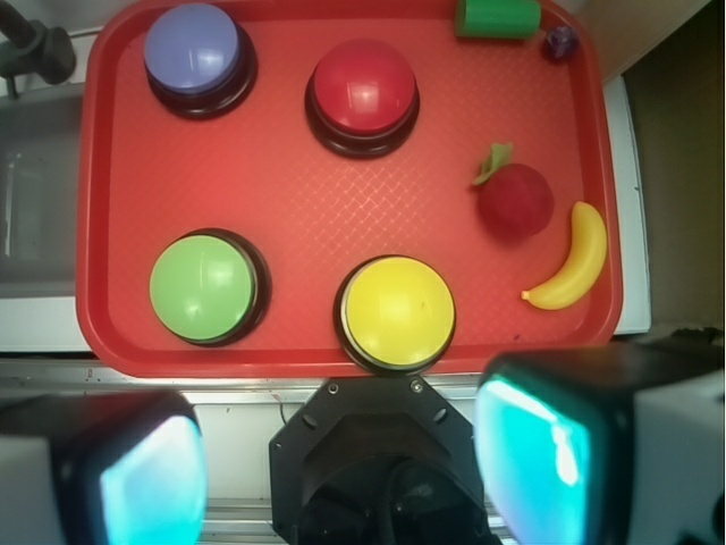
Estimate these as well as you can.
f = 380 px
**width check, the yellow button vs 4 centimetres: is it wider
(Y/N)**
Y

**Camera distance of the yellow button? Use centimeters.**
24.2 centimetres

